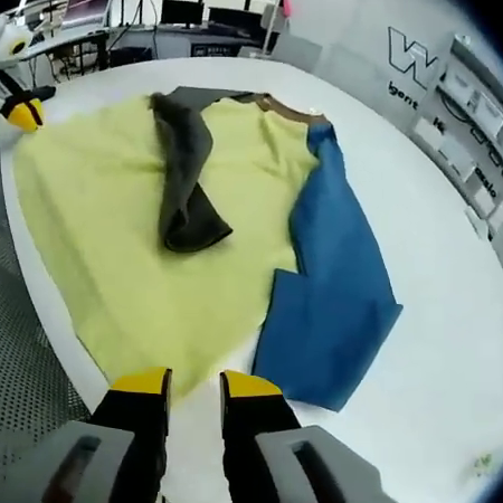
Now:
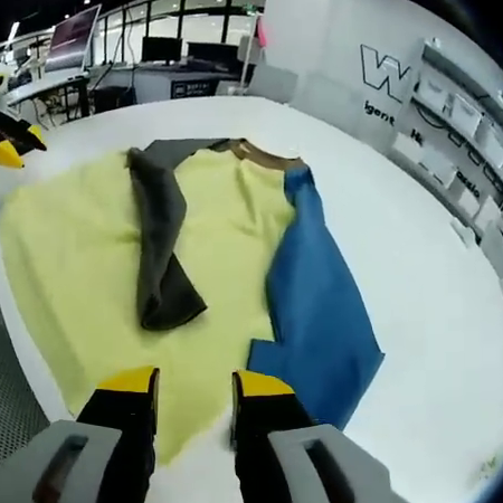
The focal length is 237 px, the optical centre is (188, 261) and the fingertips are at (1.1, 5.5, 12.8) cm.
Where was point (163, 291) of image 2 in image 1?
[190, 210]
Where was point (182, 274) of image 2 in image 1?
[207, 202]
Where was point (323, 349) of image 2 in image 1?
[344, 290]
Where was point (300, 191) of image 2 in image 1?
[322, 144]
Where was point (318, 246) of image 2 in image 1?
[339, 195]
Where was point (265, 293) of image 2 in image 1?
[288, 229]
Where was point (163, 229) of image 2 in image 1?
[188, 160]
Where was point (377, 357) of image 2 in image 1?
[395, 307]
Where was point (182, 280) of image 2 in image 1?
[206, 207]
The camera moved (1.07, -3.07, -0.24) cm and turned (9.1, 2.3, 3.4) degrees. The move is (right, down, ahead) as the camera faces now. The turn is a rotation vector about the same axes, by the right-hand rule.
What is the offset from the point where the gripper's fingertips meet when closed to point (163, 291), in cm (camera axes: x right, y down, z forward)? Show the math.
Match in image 1: (190, 210)
Lens distortion: small
With the camera's turn undone = (190, 210) rotated by (-9.1, -2.3, -3.4) degrees = (179, 249)
Parallax in y = 249 - 291 = -42 px
Pixels from centre = 249 - 261 = -12 px
Depth = (focal length * move down - pixels from centre * move ahead) / parallax = (237 * (-3.07) - (-12) * (-0.24)) / (-42) = (-727.59 - 2.88) / (-42) = -730.47 / (-42) = 17.4 cm
Right of the camera = (x - centre x) * depth / focal length = (163 - 188) * 17.4 / 237 = -1.8 cm
Down from the camera = (y - centre y) * depth / focal length = (291 - 261) * 17.4 / 237 = 2.2 cm
From the fingertips = (right, down, depth) - fingertips = (-1.8, 2.2, 17.4) - (1.1, 5.5, 12.8) = (-2.9, -3.3, 4.6) cm
If I closed now, would that point be between the fingertips? no
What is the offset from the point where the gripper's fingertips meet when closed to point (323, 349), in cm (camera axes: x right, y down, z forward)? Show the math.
Match in image 1: (344, 290)
Lens distortion: too large to triangulate
Estimated depth: about 16.4 cm
Right of the camera: about 11.2 cm
Down from the camera: about 7.3 cm
From the fingertips = (right, down, depth) - fingertips = (11.2, 7.3, 16.4) - (1.1, 5.5, 12.8) = (10.1, 1.8, 3.6) cm
If I closed now, would that point be between the fingertips? no
